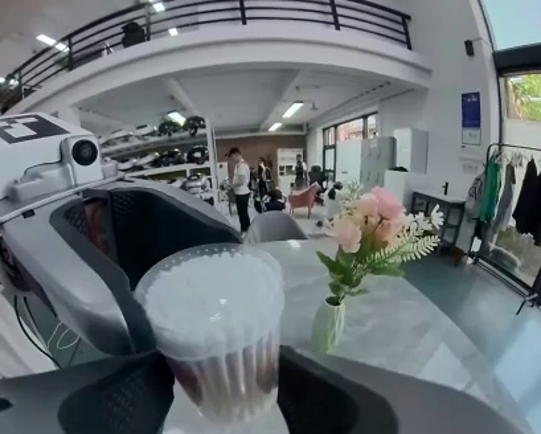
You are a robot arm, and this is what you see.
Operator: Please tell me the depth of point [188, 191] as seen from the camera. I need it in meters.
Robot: 2.598m.
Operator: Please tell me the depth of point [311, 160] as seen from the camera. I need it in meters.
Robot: 5.983m.
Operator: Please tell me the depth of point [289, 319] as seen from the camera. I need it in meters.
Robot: 0.442m.
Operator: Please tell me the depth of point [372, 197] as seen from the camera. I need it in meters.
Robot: 0.274m.
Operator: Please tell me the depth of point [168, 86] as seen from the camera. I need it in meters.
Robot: 2.723m.
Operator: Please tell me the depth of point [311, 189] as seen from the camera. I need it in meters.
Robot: 4.812m.
